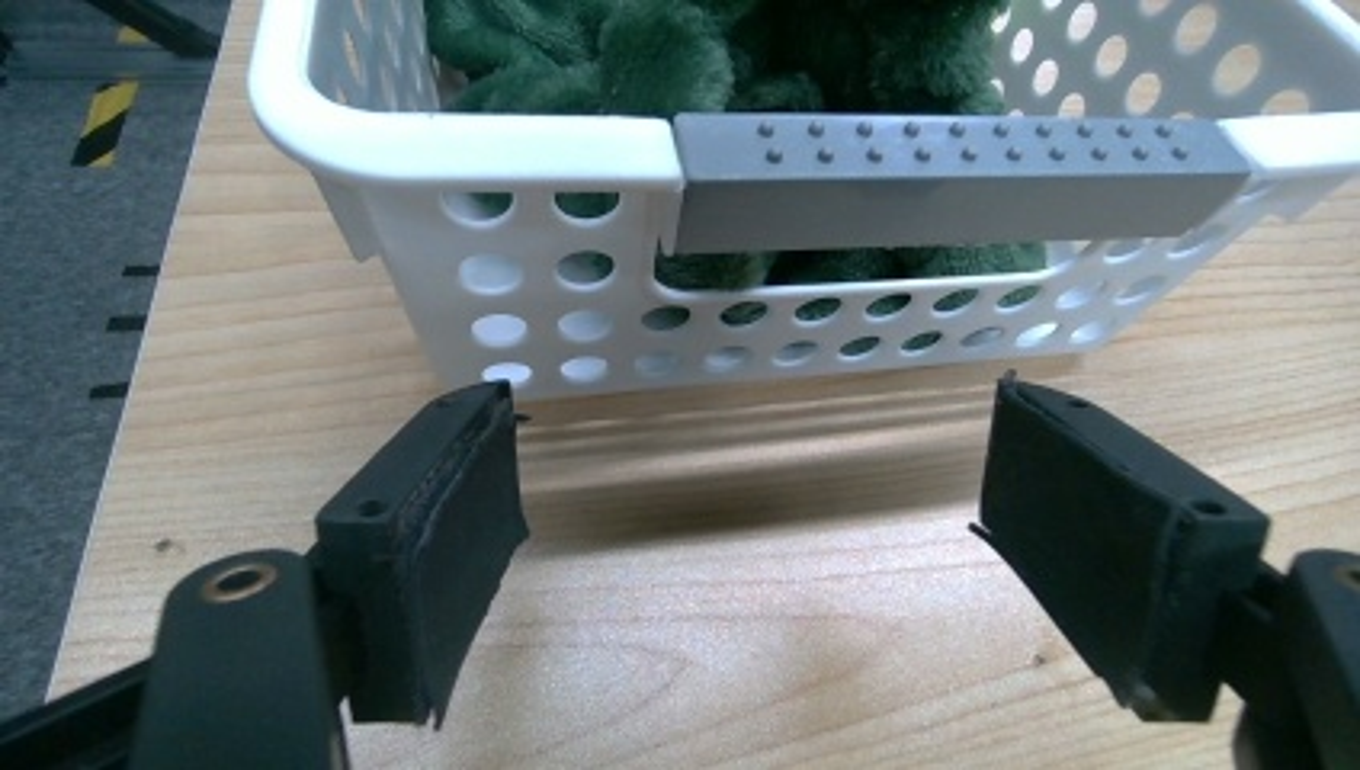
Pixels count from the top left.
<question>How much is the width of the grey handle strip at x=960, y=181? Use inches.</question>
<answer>Roughly 0.6 in.</answer>
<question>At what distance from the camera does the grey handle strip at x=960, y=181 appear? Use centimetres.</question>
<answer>Roughly 8.5 cm.</answer>
